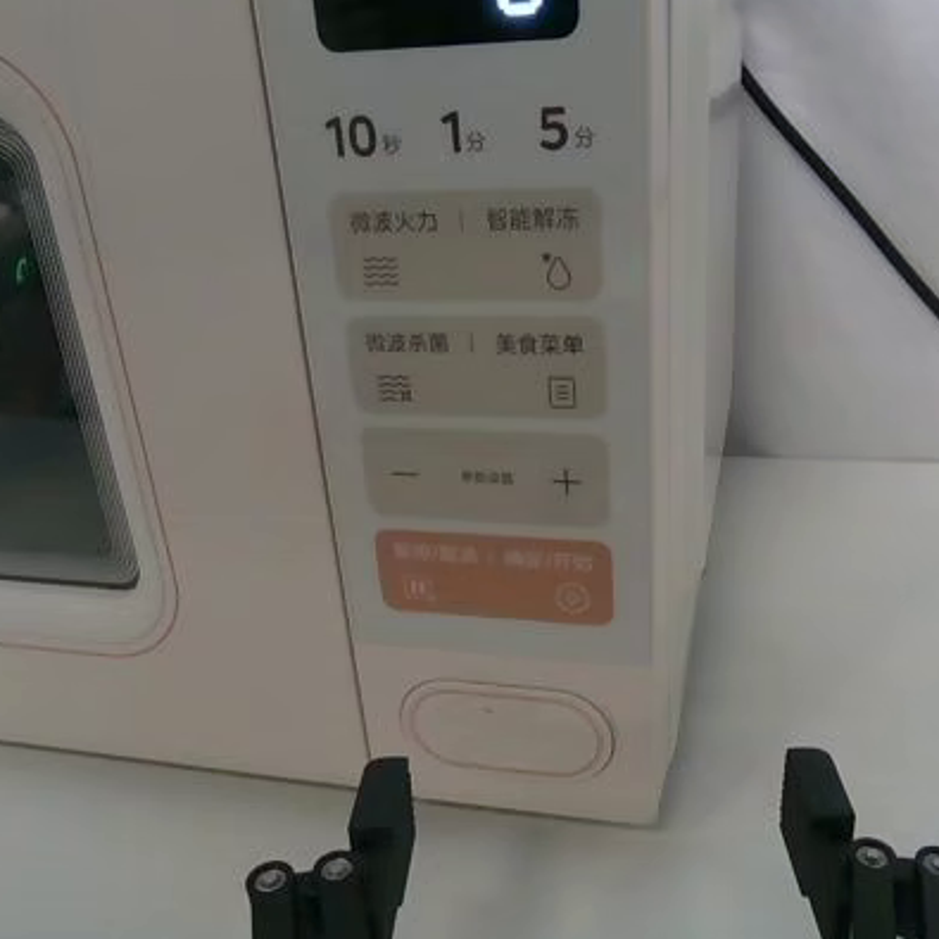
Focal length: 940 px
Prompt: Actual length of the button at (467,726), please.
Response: approximately 0.057 meters

